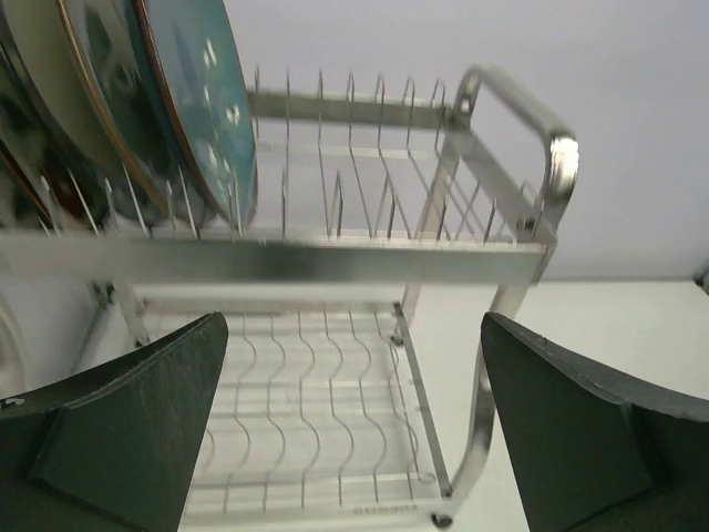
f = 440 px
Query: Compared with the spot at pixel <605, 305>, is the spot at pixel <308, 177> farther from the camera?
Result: no
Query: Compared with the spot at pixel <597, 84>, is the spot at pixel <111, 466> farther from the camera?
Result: no
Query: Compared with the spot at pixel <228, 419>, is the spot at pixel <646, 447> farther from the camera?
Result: no
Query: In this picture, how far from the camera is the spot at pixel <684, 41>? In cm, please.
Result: 61cm
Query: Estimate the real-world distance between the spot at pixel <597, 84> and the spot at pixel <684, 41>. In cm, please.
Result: 12cm
